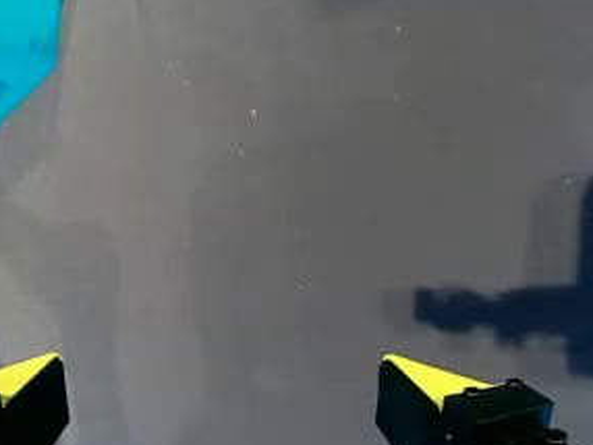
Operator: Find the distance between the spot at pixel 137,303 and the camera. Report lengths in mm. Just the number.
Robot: 412
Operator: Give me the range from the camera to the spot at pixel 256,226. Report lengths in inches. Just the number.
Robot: 13.2
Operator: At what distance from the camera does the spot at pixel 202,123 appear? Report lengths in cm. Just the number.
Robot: 36.8
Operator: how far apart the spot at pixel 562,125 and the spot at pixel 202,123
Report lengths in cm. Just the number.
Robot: 28.5
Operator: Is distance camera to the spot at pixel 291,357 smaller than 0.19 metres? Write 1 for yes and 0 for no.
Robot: 0
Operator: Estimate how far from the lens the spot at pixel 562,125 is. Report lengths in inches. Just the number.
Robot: 8.5
